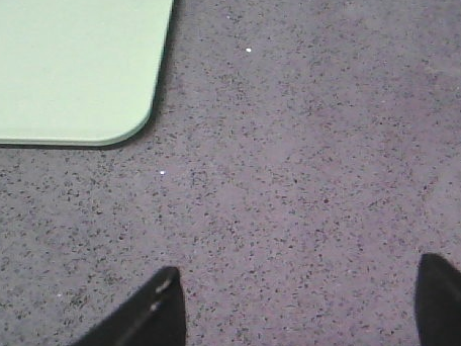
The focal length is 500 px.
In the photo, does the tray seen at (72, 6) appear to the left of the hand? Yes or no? Yes.
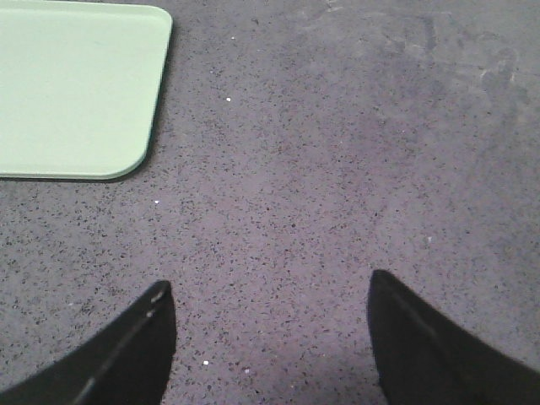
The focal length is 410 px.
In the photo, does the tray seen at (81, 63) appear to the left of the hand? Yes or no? Yes.
